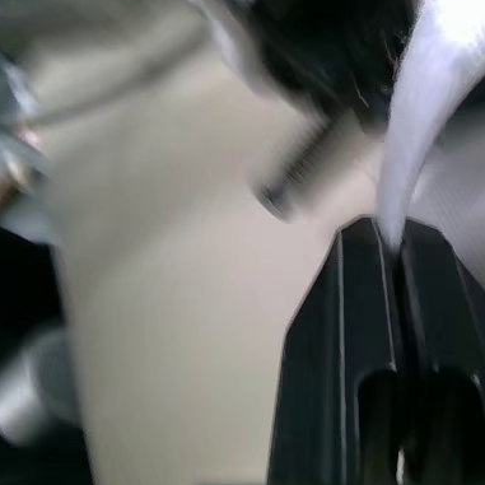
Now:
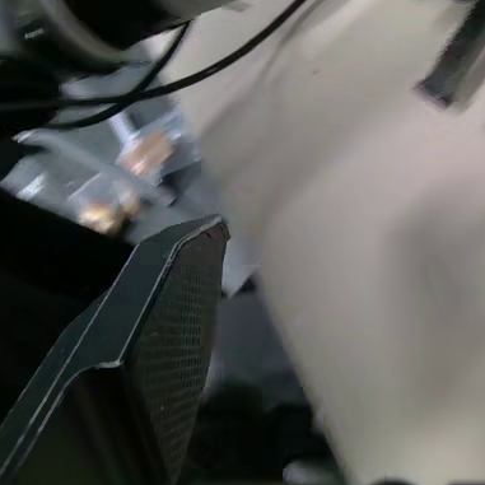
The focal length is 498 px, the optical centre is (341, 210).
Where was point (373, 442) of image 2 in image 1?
out of view
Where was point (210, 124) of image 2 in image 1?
[58, 160]
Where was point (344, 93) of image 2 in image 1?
[195, 161]
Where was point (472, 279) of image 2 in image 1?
[271, 400]
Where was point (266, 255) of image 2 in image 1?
[85, 328]
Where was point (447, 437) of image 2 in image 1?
out of view
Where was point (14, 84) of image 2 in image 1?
out of view
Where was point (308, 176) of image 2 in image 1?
[143, 247]
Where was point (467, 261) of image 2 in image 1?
[270, 379]
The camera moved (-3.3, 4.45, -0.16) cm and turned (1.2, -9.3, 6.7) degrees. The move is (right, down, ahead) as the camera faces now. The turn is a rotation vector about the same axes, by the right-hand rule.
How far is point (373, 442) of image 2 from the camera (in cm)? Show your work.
Same point in image 1: out of view, so can't triangulate
Estimated depth ≈ 16.4 cm
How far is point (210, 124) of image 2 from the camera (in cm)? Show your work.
Same point in image 1: (58, 160)
Lens distortion: small
With the camera's turn undone = (58, 160) rotated by (-1.2, 9.3, -6.7) degrees = (154, 200)
Parallax in y = 200 - 124 = 76 px
Pixels from centre = 200 - 210 = -10 px
Depth = (focal length · move down - pixels from centre · move ahead) / parallax = (498 · 4.45 - (-10) · (-0.16)) / 76 = (2216.1 - 1.6) / 76 = 2214.5 / 76 = 29.1 cm
